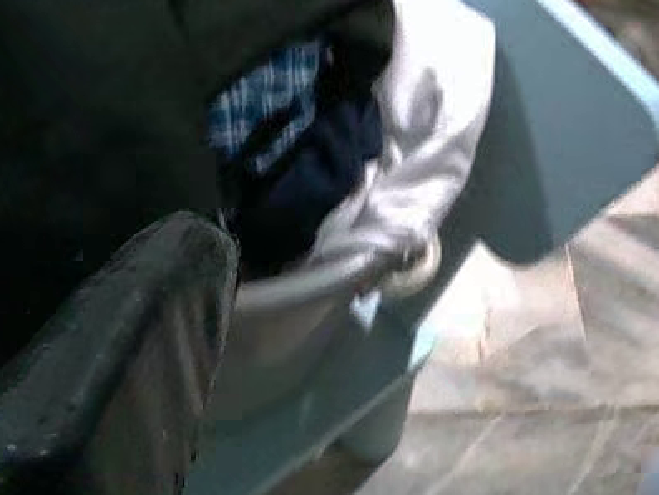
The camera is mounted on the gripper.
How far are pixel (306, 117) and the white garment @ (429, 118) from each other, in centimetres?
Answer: 9.1 cm.
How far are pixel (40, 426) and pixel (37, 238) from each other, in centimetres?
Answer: 22.5 cm.
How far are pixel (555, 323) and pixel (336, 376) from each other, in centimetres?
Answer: 54.6 cm.
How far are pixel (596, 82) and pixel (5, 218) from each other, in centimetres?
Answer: 34.0 cm.
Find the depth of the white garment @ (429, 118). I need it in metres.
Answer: 0.405 m.
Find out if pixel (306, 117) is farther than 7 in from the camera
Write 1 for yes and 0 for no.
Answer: 1
